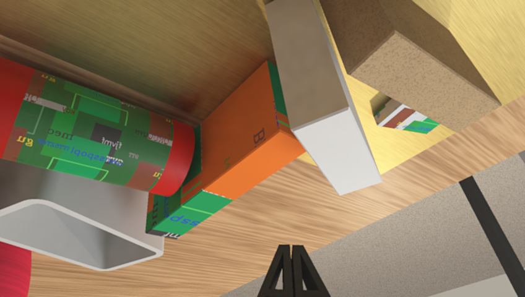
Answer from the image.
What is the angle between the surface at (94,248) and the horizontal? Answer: 90°
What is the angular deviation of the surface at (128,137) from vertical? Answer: 28°
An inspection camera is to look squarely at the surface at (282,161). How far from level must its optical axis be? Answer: 90°
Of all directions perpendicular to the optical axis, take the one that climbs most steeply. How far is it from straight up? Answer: 36°
